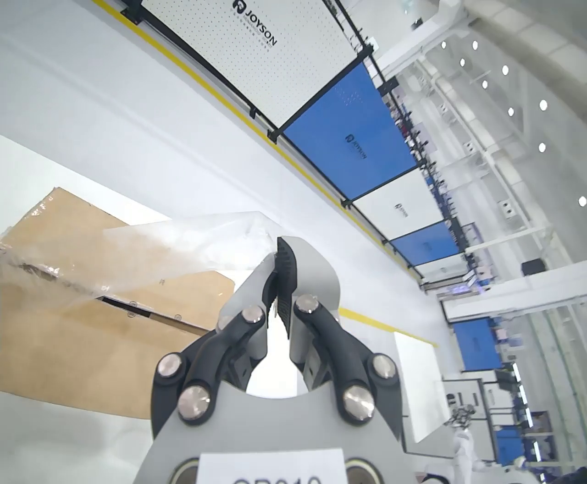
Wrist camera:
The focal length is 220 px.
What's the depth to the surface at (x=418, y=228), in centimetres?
about 373.0 centimetres
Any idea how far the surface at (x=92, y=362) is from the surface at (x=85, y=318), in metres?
about 0.051 metres
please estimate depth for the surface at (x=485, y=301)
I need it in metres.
about 4.742 metres
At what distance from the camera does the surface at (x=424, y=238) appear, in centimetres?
about 398.3 centimetres
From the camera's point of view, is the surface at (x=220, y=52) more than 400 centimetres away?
no
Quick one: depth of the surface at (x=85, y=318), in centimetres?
about 25.0 centimetres
